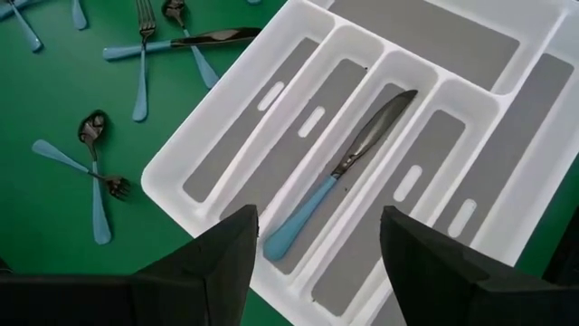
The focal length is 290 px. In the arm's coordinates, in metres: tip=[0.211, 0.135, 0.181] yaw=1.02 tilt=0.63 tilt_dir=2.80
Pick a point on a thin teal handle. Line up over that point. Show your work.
Thin teal handle: at (278, 244)
Going straight down, the gripper lands at: (329, 229)
Offset right in the picture ≈ -0.050 m
Offset up in the picture ≈ -0.013 m
Picture right, in the arm's axes = (cos(yaw), sin(yaw)) = (cos(1.02), sin(1.02)) = (0.523, 0.852)
Picture up, in the arm's axes = (-sin(yaw), cos(yaw)) = (-0.852, 0.523)
Move = offset right × picture right + offset up × picture up = -0.050 × (0.523, 0.852) + (-0.013) × (-0.852, 0.523) = (-0.015, -0.049) m
Target = tip + move = (0.211, 0.135) + (-0.015, -0.049) = (0.196, 0.086) m
Distance to move = √((-0.015)² + (-0.049)²) = 0.051 m
Already lined up (within 0.02 m)? 0.051 ≥ 0.02, so no
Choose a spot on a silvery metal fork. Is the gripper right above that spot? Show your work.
Silvery metal fork: at (147, 25)
Going straight down, the gripper lands at: (329, 229)
Offset right in the picture ≈ -0.233 m
Offset up in the picture ≈ 0.268 m
Picture right, in the arm's axes = (cos(yaw), sin(yaw)) = (cos(1.02), sin(1.02)) = (0.523, 0.852)
Picture up, in the arm's axes = (-sin(yaw), cos(yaw)) = (-0.852, 0.523)
Move = offset right × picture right + offset up × picture up = -0.233 × (0.523, 0.852) + 0.268 × (-0.852, 0.523) = (-0.350, -0.058) m
Target = tip + move = (0.211, 0.135) + (-0.350, -0.058) = (-0.139, 0.077) m
Distance to move = √((-0.350)² + (-0.058)²) = 0.355 m
Lined up (within 0.02 m)? 0.355 ≥ 0.02, so no
